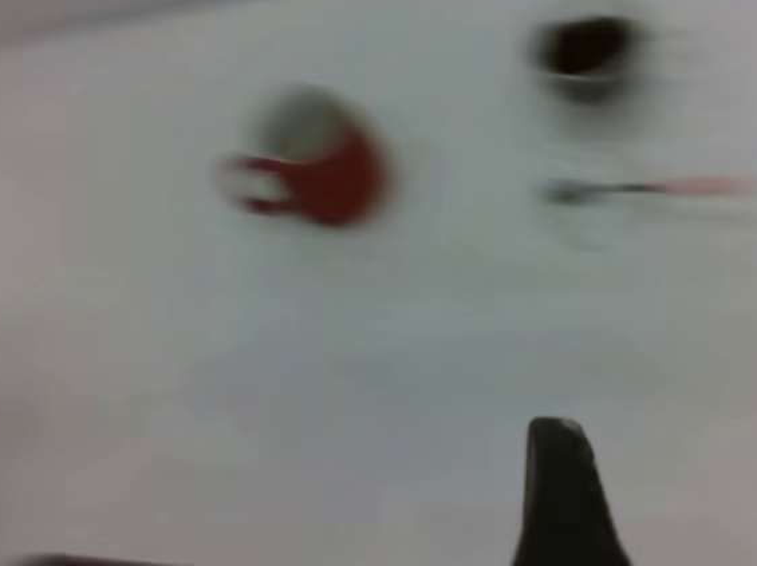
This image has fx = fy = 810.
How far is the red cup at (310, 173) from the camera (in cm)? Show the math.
Actual size ≈ 9.8 cm
Edges: (266, 132), (359, 219)
Size in the image = √((359 - 266)² + (219 - 132)²) = 127 px
Depth = focal length · actual size / size in the image = 810 · 9.8 / 127 = 62.5 cm
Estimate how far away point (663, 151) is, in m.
0.593
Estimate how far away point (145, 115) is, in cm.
82.5
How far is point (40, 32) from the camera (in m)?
0.969
